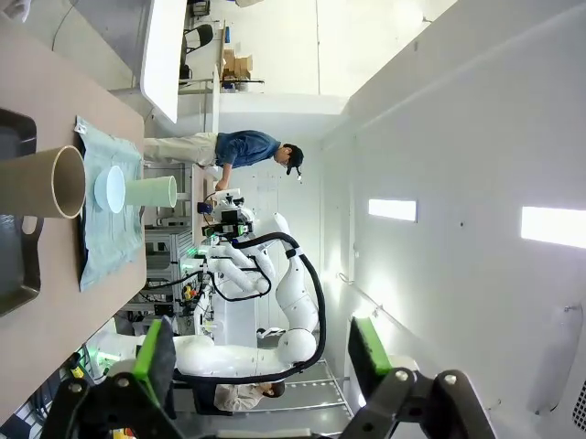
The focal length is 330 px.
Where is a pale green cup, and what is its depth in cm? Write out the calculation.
Location: (157, 192)
Opposite edges: (151, 178), (151, 206)
Size in the image = 206 - 178 = 28 px
Actual size ≈ 7.3 cm
Distance from the camera = focal length × actual size / size in the image = 330 × 7.3 / 28 = 86.0 cm
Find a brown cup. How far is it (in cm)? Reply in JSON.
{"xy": [41, 183], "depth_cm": 28.4}
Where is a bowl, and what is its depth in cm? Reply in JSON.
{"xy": [108, 187], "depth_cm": 65.4}
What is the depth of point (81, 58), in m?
1.779
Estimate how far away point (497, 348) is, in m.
1.570
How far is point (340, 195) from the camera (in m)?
4.507
